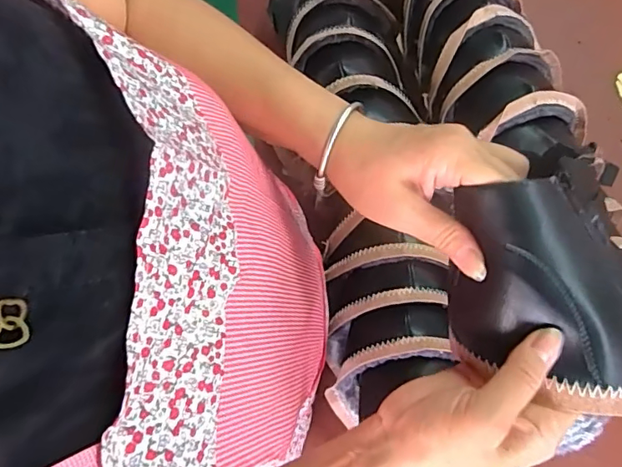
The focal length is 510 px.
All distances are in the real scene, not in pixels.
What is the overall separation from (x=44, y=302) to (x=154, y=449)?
76 mm

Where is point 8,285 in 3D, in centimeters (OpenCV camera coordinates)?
(-10.1, 1.7, 18.8)

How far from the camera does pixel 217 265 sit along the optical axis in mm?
262

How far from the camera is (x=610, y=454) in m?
0.608

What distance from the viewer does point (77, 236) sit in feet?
0.699

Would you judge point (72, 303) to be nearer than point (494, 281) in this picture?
Yes

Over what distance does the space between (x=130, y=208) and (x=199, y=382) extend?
0.283 feet

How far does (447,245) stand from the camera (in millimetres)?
305

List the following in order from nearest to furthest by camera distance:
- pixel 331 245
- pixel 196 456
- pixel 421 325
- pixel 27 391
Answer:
pixel 27 391 → pixel 196 456 → pixel 421 325 → pixel 331 245

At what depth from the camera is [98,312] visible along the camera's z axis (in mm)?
207

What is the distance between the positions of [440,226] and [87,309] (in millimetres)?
192

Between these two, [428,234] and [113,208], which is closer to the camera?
[113,208]

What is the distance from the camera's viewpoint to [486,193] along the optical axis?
0.953 feet

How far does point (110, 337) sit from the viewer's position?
209mm

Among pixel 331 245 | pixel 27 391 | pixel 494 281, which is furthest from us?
pixel 331 245

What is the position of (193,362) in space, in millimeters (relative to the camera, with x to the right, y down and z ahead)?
(-53, 60, 248)

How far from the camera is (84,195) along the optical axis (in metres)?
0.222

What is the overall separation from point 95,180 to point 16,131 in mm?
33

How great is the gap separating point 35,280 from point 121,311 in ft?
0.103

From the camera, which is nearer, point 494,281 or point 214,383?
point 214,383

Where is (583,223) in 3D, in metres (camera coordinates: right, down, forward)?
(0.160, -0.006, 0.280)

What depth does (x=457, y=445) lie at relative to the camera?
0.260m

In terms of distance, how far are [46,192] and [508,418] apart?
236 millimetres
